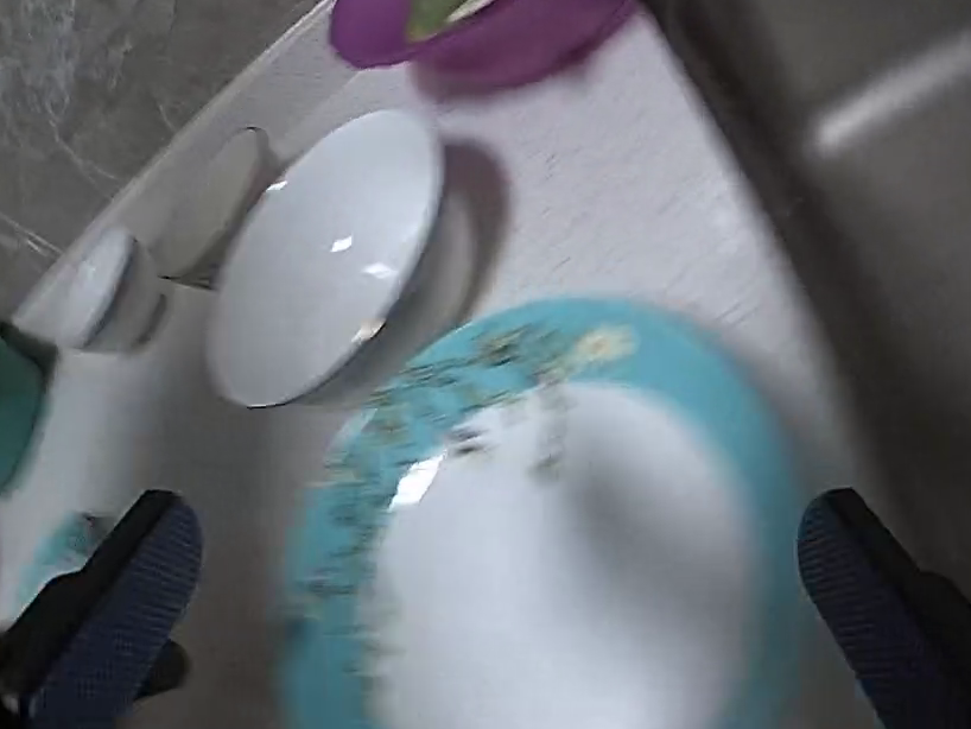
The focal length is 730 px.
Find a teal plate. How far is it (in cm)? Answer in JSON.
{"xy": [524, 350], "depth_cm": 26.6}
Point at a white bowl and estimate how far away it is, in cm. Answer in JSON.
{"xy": [325, 253], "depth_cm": 38.8}
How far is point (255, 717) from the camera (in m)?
0.289
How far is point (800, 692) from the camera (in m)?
0.171
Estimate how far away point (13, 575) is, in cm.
54.3
